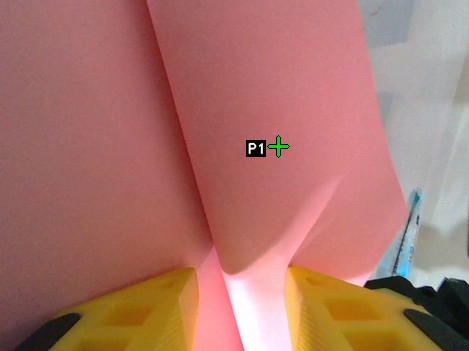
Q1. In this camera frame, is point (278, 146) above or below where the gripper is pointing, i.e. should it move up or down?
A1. up

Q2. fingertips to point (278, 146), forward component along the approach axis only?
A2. approximately 1.6 cm

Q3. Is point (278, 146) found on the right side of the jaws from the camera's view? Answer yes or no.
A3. yes

